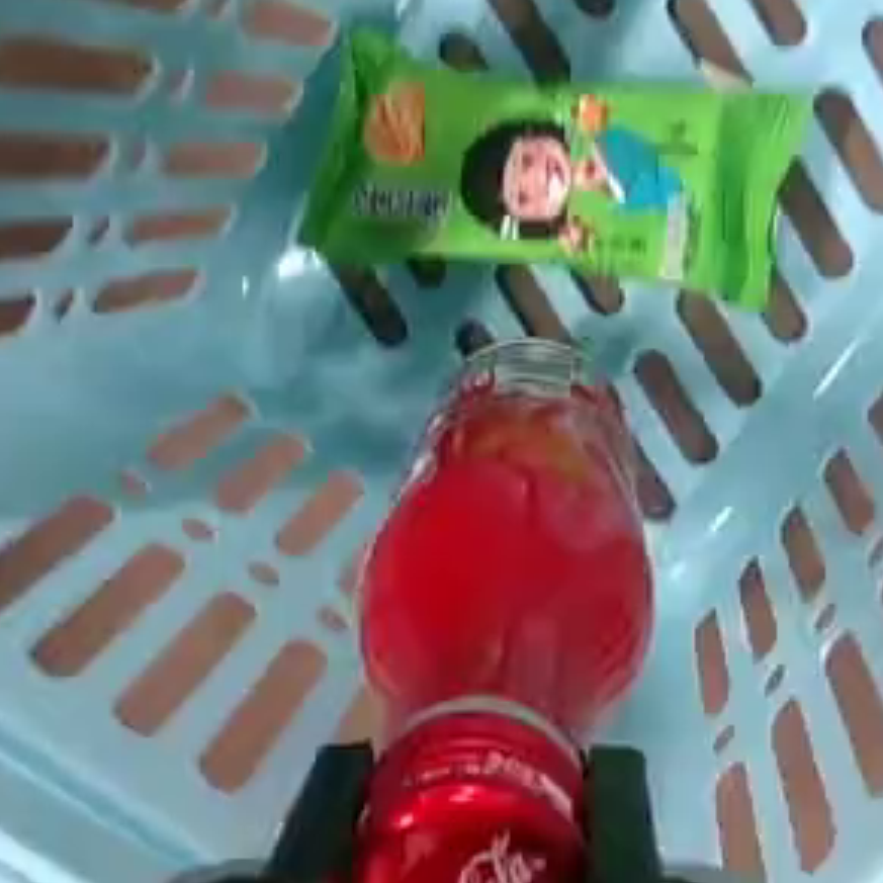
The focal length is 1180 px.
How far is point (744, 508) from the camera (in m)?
0.341
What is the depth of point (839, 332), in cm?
33.0
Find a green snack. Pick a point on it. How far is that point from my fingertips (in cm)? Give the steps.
Where the fingertips would meet: at (486, 802), depth ≈ 15.6 cm
Green snack: at (644, 180), depth ≈ 28.9 cm
Ahead = object depth - fingertip depth = 28.9 - 15.6 = 13.3 cm
Right of the fingertips ≈ 3.2 cm
Down from the fingertips ≈ -10.6 cm
Total distance = sqrt(ahead^2 + right^2 + down^2) = sqrt(13.3^2 + 3.2^2 + (-10.6)^2) = 17.3 cm
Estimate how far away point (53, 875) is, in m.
0.187
